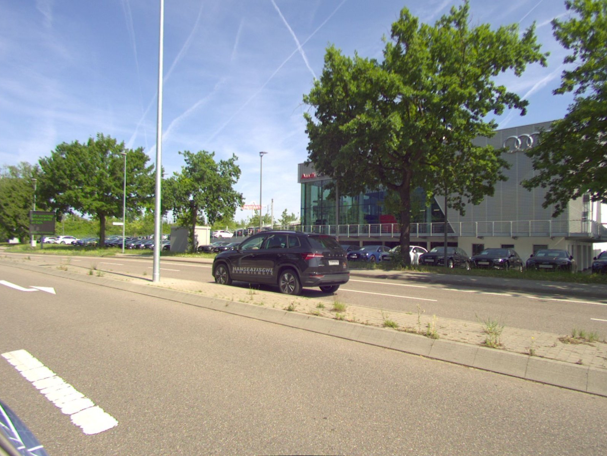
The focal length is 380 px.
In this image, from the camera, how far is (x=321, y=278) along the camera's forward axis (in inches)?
330

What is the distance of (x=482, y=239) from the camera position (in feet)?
114

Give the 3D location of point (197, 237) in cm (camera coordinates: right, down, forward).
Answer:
(-1075, 92, 3844)

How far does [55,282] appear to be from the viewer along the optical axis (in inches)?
466

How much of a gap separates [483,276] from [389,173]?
6.52m

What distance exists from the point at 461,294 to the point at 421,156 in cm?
913

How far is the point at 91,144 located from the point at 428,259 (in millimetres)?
43082

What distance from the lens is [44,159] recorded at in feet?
138

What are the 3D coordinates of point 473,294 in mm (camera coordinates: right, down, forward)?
(4905, 1859, 10896)

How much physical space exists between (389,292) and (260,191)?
20889mm

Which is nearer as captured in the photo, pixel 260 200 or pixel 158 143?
pixel 158 143

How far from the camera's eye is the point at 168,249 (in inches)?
1627

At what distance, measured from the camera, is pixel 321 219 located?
242 feet

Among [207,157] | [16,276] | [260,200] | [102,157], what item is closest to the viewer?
[16,276]

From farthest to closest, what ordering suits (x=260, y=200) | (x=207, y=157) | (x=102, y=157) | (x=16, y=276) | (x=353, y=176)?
(x=102, y=157), (x=207, y=157), (x=260, y=200), (x=353, y=176), (x=16, y=276)

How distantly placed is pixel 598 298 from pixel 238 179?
1063 inches

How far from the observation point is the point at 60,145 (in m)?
45.5

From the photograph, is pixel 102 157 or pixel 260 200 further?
pixel 102 157

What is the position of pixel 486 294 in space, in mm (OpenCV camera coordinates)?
(5269, 1861, 10909)

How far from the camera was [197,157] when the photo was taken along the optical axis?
33201mm

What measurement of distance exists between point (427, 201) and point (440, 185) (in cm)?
362

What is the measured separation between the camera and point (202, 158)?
31.9 metres

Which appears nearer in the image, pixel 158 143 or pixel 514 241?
pixel 158 143
